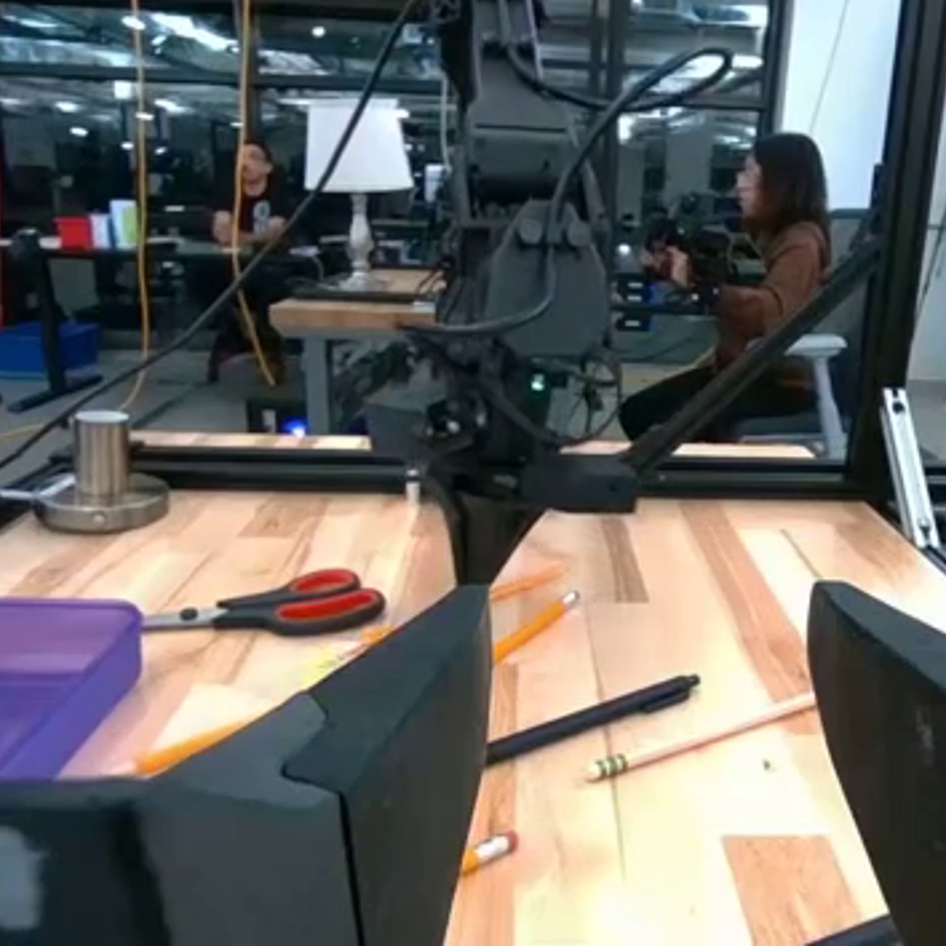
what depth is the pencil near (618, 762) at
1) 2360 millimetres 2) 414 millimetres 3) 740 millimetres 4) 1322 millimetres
2
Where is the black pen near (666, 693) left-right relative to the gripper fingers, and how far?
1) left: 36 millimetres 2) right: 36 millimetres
2
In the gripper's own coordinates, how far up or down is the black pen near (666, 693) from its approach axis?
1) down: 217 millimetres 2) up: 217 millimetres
1
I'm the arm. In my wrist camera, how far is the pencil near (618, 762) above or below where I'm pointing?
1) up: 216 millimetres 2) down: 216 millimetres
2
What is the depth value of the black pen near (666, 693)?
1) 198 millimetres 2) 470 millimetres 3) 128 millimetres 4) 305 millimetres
2
